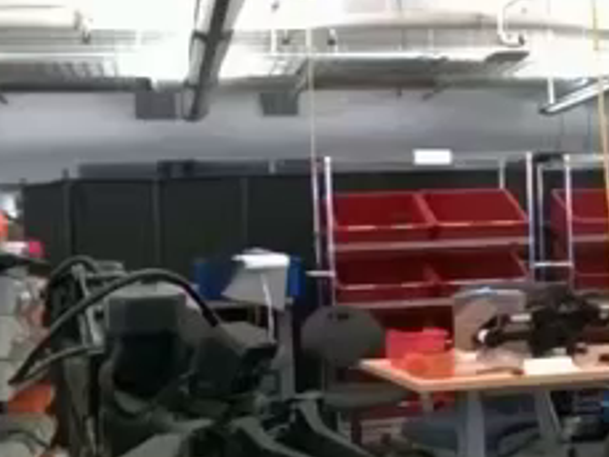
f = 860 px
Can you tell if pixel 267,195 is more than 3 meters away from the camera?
yes

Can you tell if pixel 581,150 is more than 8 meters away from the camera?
no

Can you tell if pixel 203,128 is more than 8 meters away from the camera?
no

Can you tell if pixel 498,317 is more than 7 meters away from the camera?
no

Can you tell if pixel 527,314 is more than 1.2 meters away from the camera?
yes

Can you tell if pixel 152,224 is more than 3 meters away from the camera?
yes

